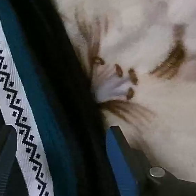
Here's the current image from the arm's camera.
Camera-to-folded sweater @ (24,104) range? roughly 5.3 inches
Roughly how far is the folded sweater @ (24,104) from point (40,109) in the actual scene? roughly 0.5 inches
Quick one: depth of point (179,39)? roughly 5.0 inches
